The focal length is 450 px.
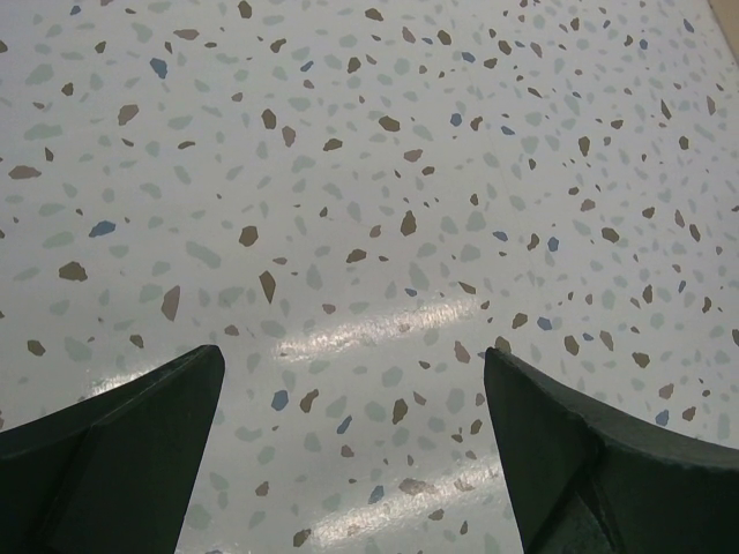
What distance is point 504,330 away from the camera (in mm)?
405

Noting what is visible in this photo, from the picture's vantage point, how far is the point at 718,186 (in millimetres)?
516

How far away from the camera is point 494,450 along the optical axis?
37.5 cm

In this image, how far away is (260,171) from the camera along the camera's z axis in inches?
15.28

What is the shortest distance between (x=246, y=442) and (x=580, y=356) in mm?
302

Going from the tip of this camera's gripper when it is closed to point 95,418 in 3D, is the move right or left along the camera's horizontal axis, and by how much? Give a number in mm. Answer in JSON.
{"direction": "left", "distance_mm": 45}

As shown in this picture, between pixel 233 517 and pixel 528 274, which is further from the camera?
pixel 528 274

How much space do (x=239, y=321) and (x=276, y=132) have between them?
172mm

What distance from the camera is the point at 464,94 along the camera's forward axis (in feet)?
1.51

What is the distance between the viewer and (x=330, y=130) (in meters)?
0.41

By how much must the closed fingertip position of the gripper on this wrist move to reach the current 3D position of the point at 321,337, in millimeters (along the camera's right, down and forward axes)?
(-37, 22, 217)

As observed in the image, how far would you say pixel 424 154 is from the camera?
432 mm

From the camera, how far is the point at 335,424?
0.35 m

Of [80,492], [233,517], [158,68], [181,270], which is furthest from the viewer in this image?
[158,68]

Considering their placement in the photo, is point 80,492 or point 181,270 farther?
point 181,270

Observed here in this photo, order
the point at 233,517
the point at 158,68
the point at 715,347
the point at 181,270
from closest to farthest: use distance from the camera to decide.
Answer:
the point at 233,517
the point at 181,270
the point at 158,68
the point at 715,347

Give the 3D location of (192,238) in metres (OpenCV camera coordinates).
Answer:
(-0.148, -0.034, 0.360)

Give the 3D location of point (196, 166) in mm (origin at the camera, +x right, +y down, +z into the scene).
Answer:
(-151, -96, 376)

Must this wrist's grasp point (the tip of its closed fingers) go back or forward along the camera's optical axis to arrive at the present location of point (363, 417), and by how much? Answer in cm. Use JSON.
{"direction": "forward", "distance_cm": 20.8}

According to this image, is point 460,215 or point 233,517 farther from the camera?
point 460,215

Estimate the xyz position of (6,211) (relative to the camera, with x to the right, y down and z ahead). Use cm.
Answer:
(-27.7, -5.2, 33.2)

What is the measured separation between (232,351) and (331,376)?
0.08 meters

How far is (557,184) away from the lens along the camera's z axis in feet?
1.51

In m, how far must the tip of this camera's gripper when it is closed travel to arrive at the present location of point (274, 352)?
0.22

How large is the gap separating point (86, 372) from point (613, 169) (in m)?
0.53

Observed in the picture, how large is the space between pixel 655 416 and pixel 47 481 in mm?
480
